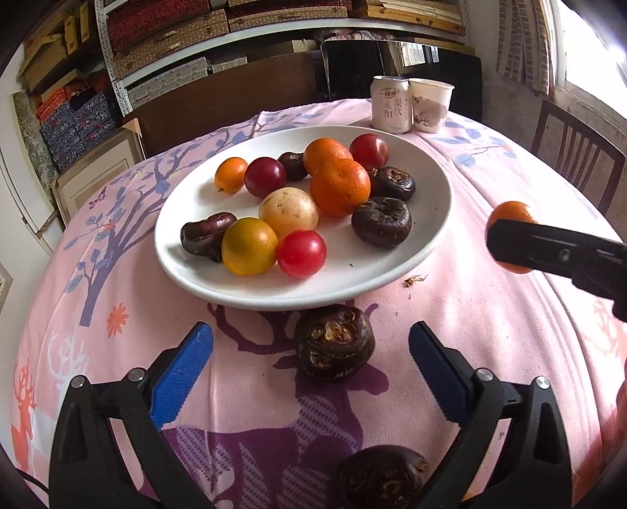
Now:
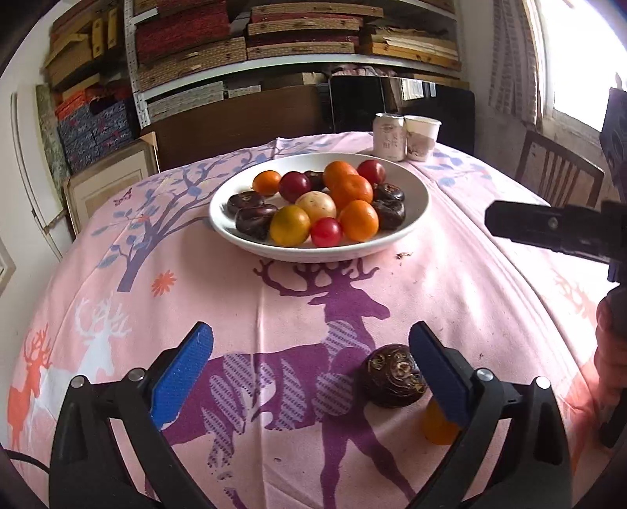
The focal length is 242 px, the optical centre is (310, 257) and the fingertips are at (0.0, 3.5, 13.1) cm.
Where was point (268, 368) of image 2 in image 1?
[225, 452]
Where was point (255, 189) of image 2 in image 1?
[218, 184]
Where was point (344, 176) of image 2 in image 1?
[329, 161]
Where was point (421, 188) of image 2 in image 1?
[436, 172]
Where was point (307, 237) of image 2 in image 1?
[274, 262]
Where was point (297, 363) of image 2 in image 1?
[258, 451]
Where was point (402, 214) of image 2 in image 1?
[408, 223]
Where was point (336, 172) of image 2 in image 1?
[318, 155]
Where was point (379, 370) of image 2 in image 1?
[358, 490]
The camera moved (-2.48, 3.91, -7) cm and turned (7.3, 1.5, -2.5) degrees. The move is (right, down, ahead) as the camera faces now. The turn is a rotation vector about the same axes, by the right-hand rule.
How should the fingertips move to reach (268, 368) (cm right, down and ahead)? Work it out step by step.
Same point in image 1: (225, 452)
Lens distortion: too large to triangulate
Depth ≈ 14.6 cm
Right of the camera ≈ -2.8 cm
Down from the camera ≈ 7.3 cm
Offset = (right, down, depth) - fingertips = (-2.8, 7.3, 14.6) - (0.0, 3.5, 13.1) = (-2.8, 3.8, 1.5) cm
Between the fingers? no
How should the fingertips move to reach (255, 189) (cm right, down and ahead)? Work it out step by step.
Same point in image 1: (218, 184)
Lens distortion: too large to triangulate
Depth ≈ 30.4 cm
Right of the camera ≈ -7.2 cm
Down from the camera ≈ -9.0 cm
Offset = (right, down, depth) - fingertips = (-7.2, -9.0, 30.4) - (0.0, 3.5, 13.1) = (-7.2, -12.5, 17.3) cm
Between the fingers? no
